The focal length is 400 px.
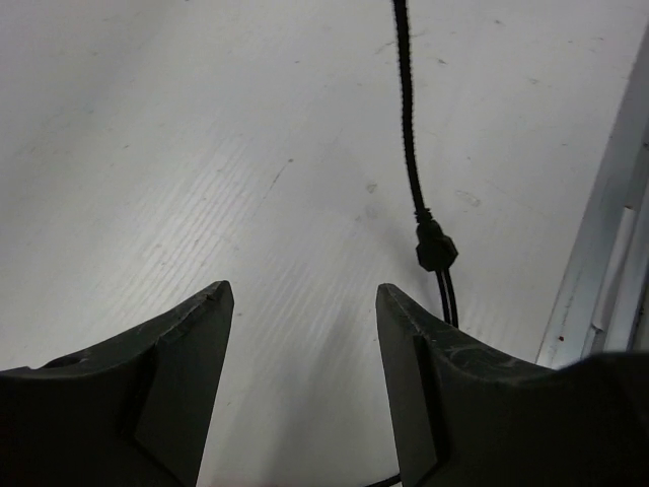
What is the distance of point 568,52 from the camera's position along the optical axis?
9.73 inches

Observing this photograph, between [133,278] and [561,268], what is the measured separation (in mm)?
217

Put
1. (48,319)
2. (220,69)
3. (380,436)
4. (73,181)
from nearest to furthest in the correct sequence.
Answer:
(380,436)
(48,319)
(73,181)
(220,69)

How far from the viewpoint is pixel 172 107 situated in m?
0.243

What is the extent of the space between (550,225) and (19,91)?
328 mm

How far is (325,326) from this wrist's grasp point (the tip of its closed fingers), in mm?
48

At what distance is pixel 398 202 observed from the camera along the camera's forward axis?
21.4cm

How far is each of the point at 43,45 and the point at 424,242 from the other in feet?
0.934

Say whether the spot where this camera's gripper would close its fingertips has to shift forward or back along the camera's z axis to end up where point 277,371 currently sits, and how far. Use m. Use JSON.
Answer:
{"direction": "forward", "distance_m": 0.036}

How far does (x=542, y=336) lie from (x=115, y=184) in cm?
23.8

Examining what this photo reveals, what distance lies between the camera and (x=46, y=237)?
214 millimetres

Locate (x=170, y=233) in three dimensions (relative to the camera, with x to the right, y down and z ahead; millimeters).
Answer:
(-78, -7, 212)

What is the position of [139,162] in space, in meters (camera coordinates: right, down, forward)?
(-0.103, -0.049, 0.229)

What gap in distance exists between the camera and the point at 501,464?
5.6 cm

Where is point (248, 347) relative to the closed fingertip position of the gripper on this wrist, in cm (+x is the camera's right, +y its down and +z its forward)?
(-2.7, 3.1, 4.0)

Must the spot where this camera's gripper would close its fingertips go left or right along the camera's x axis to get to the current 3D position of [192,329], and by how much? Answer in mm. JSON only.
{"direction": "left", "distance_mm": 28}

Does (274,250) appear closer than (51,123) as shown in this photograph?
Yes

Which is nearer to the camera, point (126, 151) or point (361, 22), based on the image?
point (126, 151)

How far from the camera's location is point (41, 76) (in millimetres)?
257

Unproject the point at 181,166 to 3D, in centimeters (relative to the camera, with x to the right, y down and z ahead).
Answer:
(-7.8, -4.6, 22.7)

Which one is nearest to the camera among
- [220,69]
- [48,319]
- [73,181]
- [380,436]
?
[380,436]

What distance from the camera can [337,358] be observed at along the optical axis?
0.186 m

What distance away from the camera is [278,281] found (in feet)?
0.658

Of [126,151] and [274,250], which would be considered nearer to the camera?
[274,250]

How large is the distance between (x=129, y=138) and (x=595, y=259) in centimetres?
26.5

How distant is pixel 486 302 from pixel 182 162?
0.180 metres

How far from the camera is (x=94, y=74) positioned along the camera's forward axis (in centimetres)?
25.5
